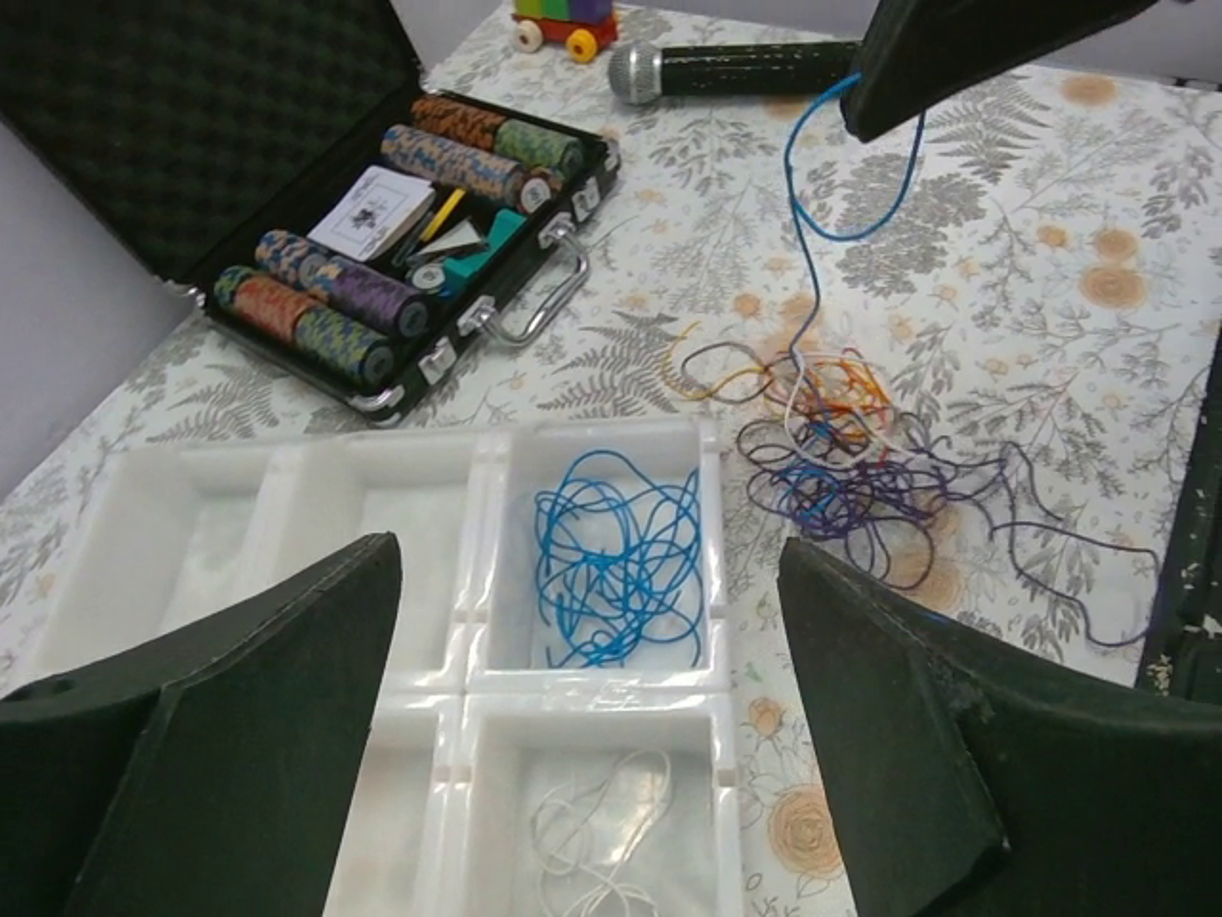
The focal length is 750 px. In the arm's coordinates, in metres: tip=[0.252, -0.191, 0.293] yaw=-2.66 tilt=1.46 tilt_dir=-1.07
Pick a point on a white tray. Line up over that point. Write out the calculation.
White tray: at (193, 526)
Spot straight below the gripper: (675, 794)
Offset right in the picture: about -0.315 m
Offset up in the picture: about 0.171 m
Picture right, in the arm's axes = (cos(yaw), sin(yaw)) = (cos(-2.66), sin(-2.66)) = (-0.886, -0.463)
Picture up, in the arm's axes = (-sin(yaw), cos(yaw)) = (0.463, -0.886)
Move = offset right * picture right + offset up * picture up = -0.315 * (-0.886, -0.463) + 0.171 * (0.463, -0.886) = (0.358, -0.006) m
Goal = tip + move = (0.252, -0.191) + (0.358, -0.006) = (0.610, -0.197) m
Distance to move = sqrt(0.358^2 + (-0.006)^2) = 0.358 m
Lined up before the move (within 0.02 m)? 0.358 >= 0.02, so no
